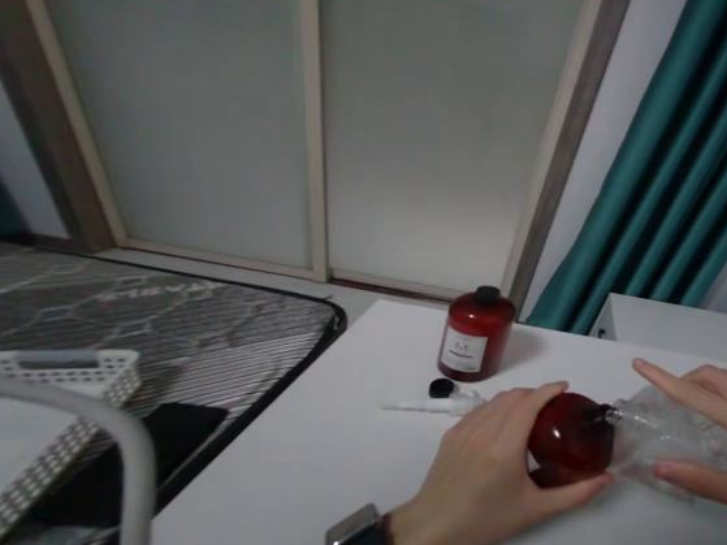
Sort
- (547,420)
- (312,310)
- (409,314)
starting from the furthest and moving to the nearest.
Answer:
1. (312,310)
2. (409,314)
3. (547,420)

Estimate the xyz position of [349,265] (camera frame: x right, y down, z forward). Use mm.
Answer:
(-52, -44, 2030)

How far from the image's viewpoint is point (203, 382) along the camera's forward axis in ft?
2.63

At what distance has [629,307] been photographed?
1.08 meters

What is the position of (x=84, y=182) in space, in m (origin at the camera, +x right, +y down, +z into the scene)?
(-1.011, -0.491, 2.228)

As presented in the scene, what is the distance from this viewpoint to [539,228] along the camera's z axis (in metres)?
1.27

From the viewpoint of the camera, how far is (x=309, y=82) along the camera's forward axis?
1.40 metres

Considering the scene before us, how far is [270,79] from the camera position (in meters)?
1.48

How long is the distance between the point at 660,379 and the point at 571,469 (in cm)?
10.5

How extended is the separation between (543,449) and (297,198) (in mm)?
1634

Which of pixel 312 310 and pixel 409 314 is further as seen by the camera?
pixel 312 310

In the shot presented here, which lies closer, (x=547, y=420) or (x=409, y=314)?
(x=547, y=420)

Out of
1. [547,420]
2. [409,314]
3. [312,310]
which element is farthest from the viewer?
[312,310]

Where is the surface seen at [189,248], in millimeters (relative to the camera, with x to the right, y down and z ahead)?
(-669, -146, 2226)

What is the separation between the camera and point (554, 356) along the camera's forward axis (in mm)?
521

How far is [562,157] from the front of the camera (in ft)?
3.52

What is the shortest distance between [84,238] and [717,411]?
8.540ft

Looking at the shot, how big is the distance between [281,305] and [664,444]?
33.33 inches

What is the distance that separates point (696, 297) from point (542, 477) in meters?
1.23

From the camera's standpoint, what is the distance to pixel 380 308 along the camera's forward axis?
2.141 feet

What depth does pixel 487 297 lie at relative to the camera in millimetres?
433

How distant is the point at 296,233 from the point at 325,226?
4.48 inches

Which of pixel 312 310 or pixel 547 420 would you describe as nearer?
pixel 547 420
